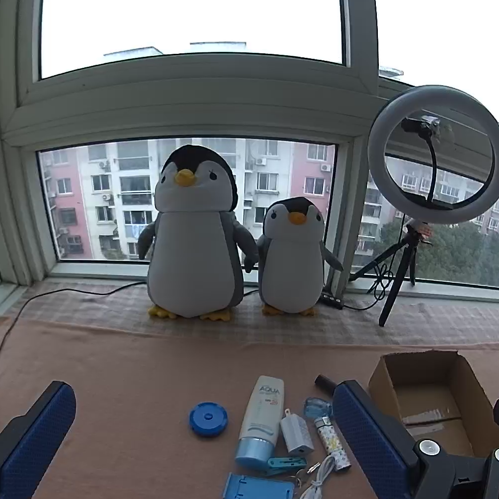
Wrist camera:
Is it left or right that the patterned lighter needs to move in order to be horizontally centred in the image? Left.
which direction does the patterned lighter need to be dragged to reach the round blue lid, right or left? Left.
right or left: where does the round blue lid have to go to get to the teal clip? Right.
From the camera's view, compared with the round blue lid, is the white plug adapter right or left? Right.
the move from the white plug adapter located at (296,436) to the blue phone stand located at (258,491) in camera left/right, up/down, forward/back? Left: 1.8 inches, then down: 2.1 inches, then back: 1.2 inches.
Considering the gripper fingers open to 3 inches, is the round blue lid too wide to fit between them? No.
